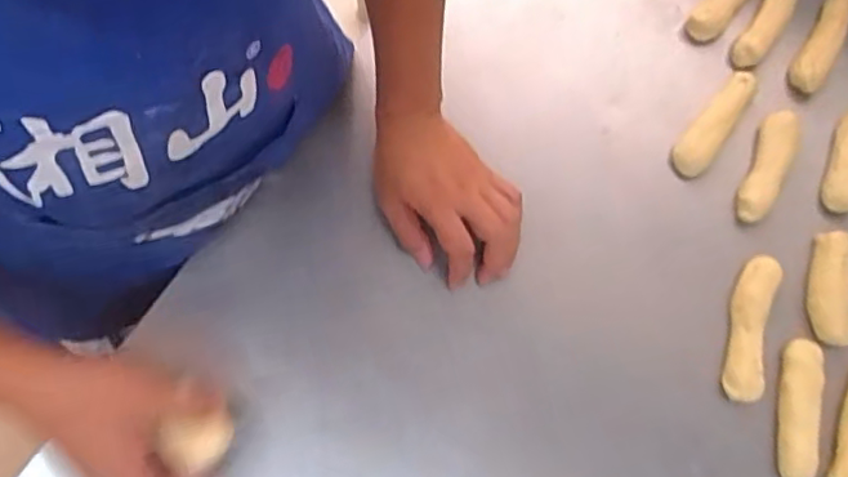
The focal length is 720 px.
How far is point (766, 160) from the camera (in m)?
0.633
